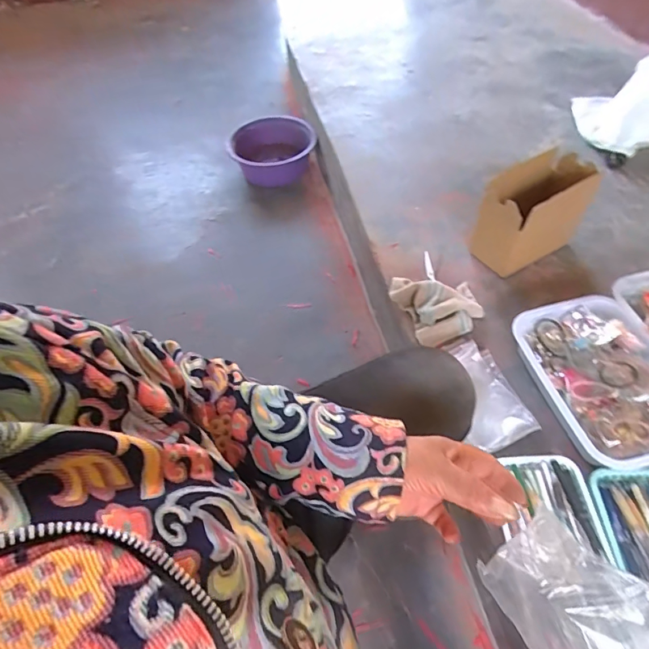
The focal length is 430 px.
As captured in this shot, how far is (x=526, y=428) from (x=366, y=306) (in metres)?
0.506

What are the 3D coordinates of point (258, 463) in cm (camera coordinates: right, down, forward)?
(-5.3, 11.3, 35.1)

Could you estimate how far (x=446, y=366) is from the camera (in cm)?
46.7

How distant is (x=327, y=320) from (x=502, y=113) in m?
0.816

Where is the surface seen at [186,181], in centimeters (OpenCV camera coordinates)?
(-48.5, -50.1, 152.3)

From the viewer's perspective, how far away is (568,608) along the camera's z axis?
0.943 feet

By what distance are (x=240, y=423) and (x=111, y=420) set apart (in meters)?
0.132

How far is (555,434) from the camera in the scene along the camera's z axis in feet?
2.345

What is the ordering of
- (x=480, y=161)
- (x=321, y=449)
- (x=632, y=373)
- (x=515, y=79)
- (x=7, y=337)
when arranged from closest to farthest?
(x=7, y=337), (x=321, y=449), (x=632, y=373), (x=480, y=161), (x=515, y=79)

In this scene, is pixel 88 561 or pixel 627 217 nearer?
pixel 88 561

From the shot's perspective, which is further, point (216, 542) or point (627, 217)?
point (627, 217)

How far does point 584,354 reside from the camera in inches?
28.16

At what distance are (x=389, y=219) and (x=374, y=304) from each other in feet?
0.702

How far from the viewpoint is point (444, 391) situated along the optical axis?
465 millimetres

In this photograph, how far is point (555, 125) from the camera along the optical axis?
1241mm

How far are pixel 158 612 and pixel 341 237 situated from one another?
45.49 inches

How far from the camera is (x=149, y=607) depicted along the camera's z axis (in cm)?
13.5

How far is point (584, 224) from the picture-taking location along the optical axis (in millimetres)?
989

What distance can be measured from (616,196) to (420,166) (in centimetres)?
48.8

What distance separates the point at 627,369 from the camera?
2.252 ft

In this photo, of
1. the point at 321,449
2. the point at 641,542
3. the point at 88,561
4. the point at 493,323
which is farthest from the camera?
the point at 493,323

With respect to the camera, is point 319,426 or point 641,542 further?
point 641,542

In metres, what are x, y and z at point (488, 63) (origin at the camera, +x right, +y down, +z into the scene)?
(0.543, -0.864, 1.436)
